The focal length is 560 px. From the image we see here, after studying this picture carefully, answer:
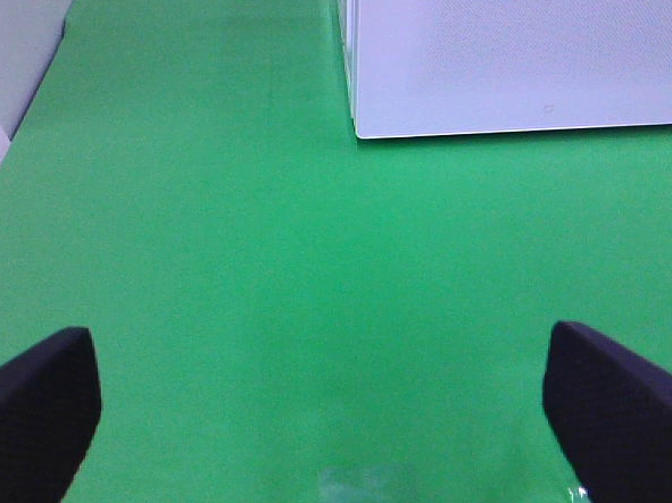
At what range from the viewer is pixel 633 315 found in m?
0.421

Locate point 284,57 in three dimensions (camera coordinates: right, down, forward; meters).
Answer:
(-0.062, -0.236, 0.670)

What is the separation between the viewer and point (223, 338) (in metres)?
0.414

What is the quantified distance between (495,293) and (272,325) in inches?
6.75

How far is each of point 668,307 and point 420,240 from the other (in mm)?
187

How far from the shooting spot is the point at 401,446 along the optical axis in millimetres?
361

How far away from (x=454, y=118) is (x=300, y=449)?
33.2cm

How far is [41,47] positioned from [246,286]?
47.1cm

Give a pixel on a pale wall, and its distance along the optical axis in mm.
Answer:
(7,40), 602 mm

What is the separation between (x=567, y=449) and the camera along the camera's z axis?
0.386 ft

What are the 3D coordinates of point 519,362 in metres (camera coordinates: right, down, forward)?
(0.126, 0.077, 0.398)

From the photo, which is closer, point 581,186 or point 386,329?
point 386,329

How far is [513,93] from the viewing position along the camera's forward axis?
1.686 feet

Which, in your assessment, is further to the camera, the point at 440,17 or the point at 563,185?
the point at 563,185

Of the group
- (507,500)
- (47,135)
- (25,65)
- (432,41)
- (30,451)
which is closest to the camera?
(30,451)

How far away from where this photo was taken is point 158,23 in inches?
28.88

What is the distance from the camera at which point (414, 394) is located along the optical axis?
0.384m

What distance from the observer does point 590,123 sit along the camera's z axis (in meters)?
0.544
